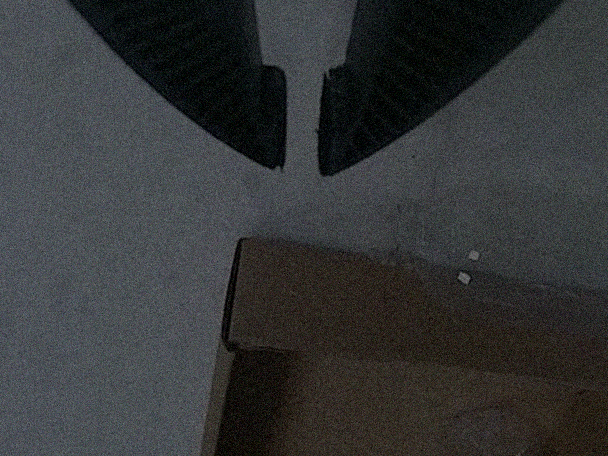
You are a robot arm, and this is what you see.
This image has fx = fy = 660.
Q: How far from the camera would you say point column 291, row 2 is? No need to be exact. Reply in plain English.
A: I'd say 18 centimeters.
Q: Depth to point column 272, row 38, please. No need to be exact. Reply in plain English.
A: Depth: 19 centimeters.
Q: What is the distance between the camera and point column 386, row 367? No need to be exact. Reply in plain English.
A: It's about 26 centimeters away.
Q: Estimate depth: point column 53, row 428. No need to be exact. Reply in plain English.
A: It's about 29 centimeters away.
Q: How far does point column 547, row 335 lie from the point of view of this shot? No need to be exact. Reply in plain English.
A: Depth: 21 centimeters.
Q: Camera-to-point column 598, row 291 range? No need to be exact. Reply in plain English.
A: 24 centimeters, roughly.
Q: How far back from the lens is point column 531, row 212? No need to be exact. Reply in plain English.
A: The depth is 22 centimeters.
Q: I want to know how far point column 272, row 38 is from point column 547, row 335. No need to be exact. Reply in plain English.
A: The distance is about 13 centimeters.
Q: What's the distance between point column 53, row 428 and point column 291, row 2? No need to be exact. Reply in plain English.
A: Estimated: 22 centimeters.
